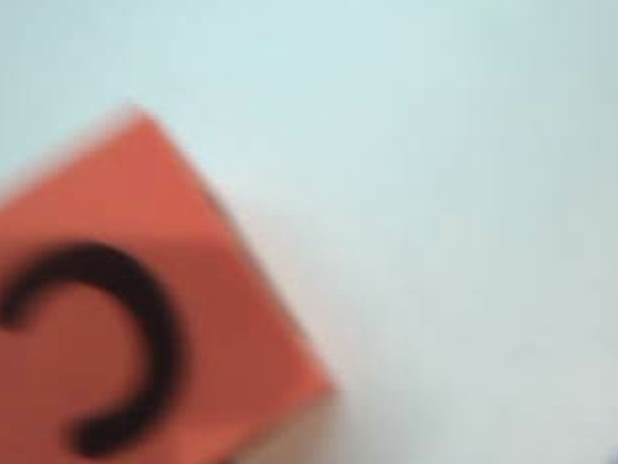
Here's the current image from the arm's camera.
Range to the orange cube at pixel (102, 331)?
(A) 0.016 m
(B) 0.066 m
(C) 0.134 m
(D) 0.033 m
C
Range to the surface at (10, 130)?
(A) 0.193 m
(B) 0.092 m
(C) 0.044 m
A
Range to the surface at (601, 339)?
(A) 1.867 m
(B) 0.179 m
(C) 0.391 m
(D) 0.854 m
B
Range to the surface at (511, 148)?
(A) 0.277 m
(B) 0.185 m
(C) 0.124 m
B
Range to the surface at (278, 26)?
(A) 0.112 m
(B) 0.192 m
B
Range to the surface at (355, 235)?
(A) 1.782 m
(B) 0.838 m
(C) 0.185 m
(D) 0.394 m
C
